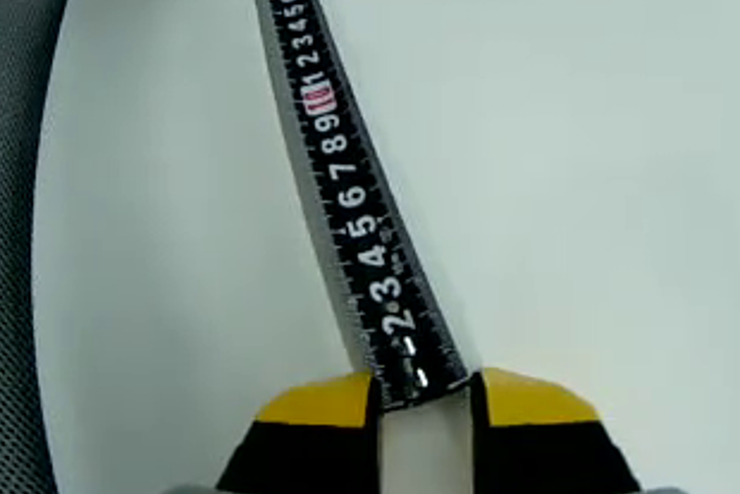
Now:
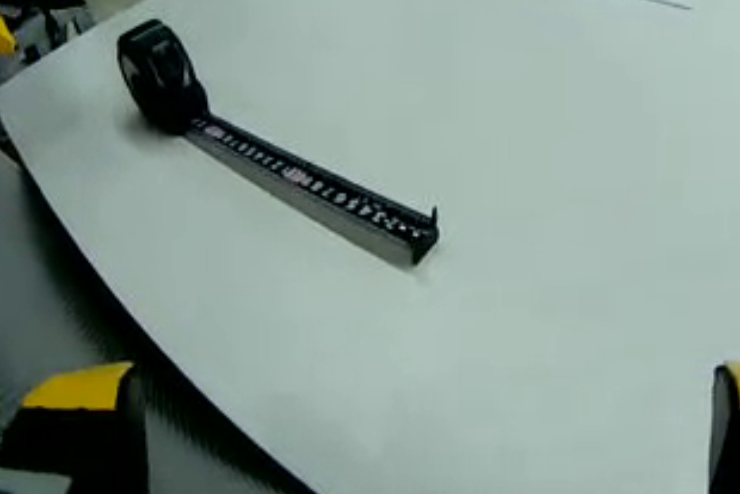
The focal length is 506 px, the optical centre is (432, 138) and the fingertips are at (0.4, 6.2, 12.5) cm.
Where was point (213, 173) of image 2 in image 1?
[243, 18]
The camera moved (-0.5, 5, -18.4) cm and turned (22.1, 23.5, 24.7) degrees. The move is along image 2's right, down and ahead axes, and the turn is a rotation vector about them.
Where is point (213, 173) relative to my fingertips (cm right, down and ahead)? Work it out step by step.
Same point in image 1: (243, 18)
Lens distortion: significant, but it mostly cancels in the depth
Without the rotation = (243, 18) rotated by (-22.1, -23.5, -24.7) degrees = (-59, 383)
Disparity in x = -59 - 213 = -272 px
Pixels from centre = -59 - 432 = -491 px
Depth = (focal length * move right - pixels from centre * move ahead) / disparity = (506 * (-0.5) - (-491) * (-18.4)) / (-272) = (-253 - 9034.4) / (-272) = -9287.4 / (-272) = 34.1 cm
Right of the camera ≈ -15.8 cm
Down from the camera ≈ 2.5 cm
Offset = (right, down, depth) - fingertips = (-15.8, 2.5, 34.1) - (0.4, 6.2, 12.5) = (-16.2, -3.7, 21.6) cm
Would the fingertips close on that exact spot? no
